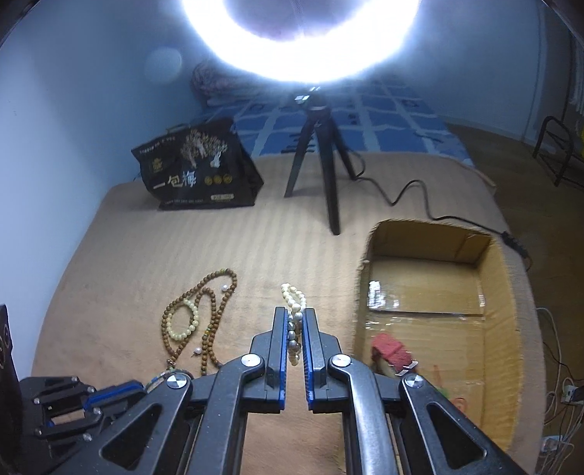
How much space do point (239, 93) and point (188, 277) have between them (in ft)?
3.02

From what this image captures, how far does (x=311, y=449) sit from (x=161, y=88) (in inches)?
43.97

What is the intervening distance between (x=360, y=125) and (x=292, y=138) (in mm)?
195

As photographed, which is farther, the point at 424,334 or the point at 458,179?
the point at 458,179

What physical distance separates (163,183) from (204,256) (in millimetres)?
193

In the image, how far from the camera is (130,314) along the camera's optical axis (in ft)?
0.99

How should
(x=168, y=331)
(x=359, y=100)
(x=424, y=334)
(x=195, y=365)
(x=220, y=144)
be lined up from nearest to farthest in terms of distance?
(x=424, y=334)
(x=195, y=365)
(x=168, y=331)
(x=220, y=144)
(x=359, y=100)

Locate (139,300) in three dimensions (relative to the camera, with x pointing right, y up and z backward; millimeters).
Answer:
(-246, -98, -316)

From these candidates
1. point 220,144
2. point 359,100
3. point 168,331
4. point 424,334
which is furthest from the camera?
point 359,100

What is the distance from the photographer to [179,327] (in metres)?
0.28

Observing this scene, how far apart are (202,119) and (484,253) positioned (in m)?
1.05

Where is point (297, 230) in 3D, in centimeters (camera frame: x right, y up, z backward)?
(0.8, 1.0, -35.6)

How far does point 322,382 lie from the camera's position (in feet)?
0.23

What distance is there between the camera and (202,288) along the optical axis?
30.7 cm

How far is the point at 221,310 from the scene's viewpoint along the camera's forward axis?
0.935 feet

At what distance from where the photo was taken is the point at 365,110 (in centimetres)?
66.7

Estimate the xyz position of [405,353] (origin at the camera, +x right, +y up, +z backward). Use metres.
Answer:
(0.095, -0.095, -0.164)

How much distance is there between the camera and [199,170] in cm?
38.8

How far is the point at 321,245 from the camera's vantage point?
1.084ft

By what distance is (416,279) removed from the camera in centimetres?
26.1

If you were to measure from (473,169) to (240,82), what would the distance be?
3.079 feet

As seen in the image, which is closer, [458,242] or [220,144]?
[458,242]
